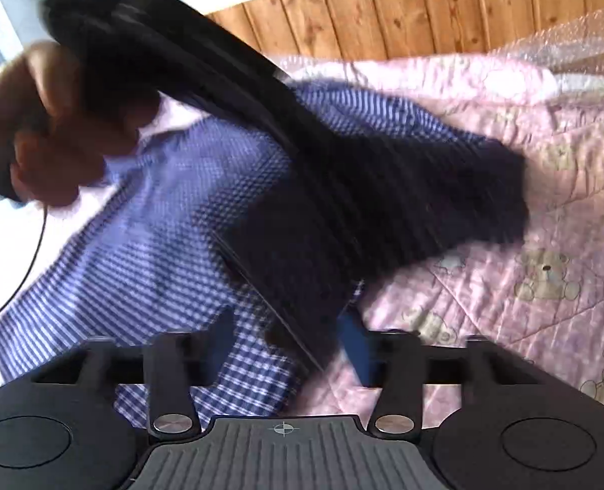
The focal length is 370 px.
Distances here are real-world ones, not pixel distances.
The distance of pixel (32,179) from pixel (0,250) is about 65 centimetres.
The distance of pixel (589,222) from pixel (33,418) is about 35 centimetres.
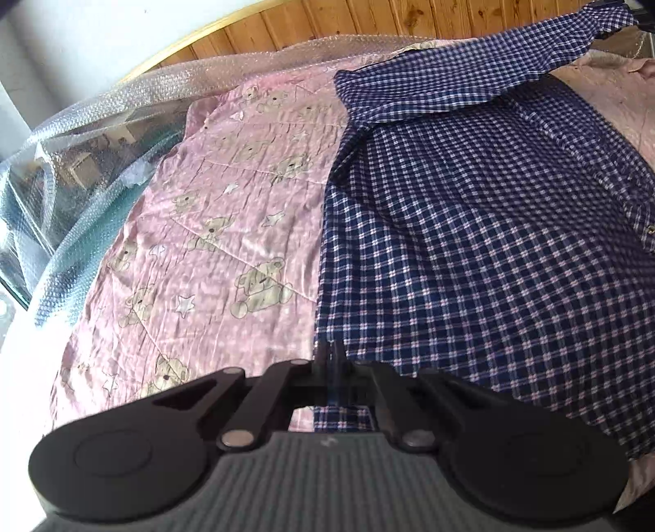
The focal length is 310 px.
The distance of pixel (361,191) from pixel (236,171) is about 21 centimetres.
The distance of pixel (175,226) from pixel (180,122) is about 37 centimetres.
